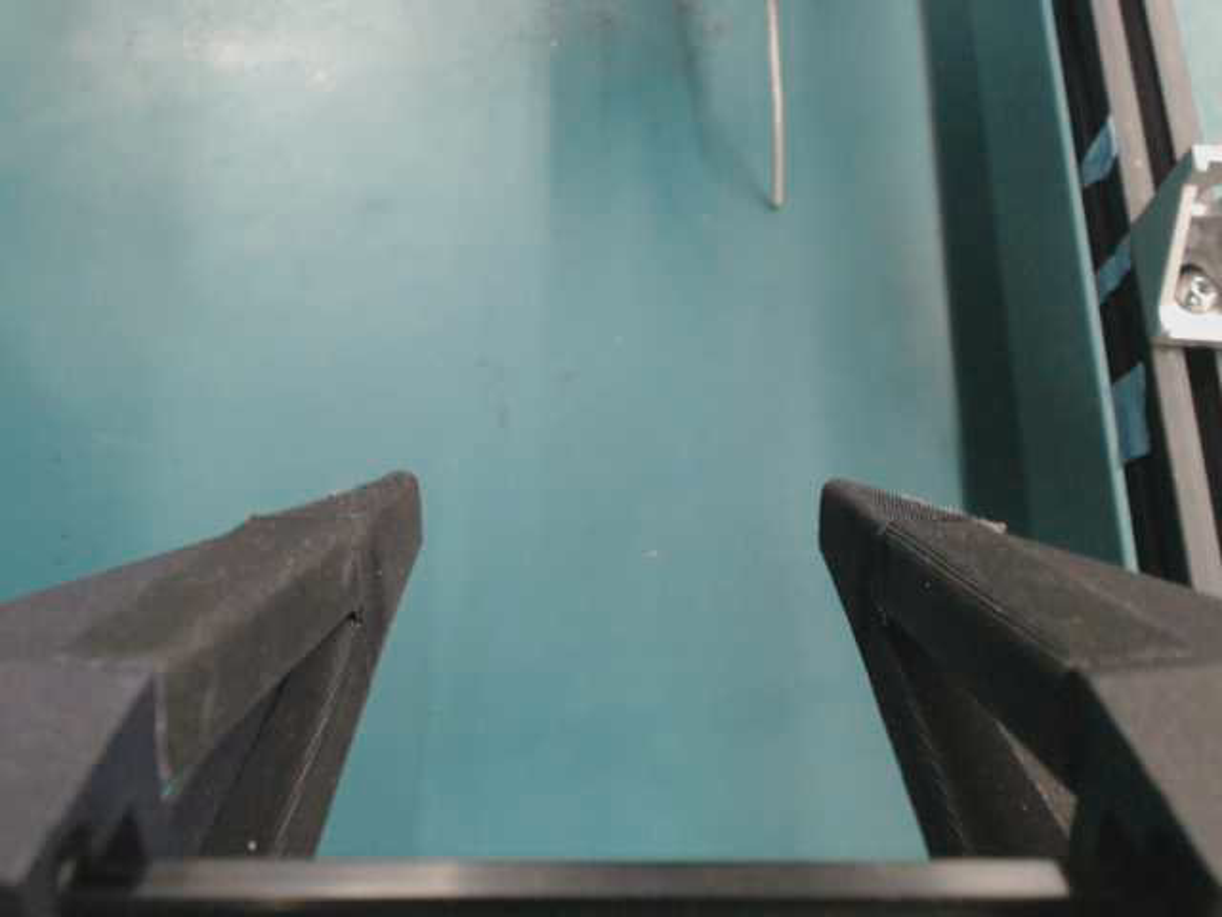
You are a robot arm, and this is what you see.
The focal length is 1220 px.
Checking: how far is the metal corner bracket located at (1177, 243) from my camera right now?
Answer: Approximately 9.2 inches.
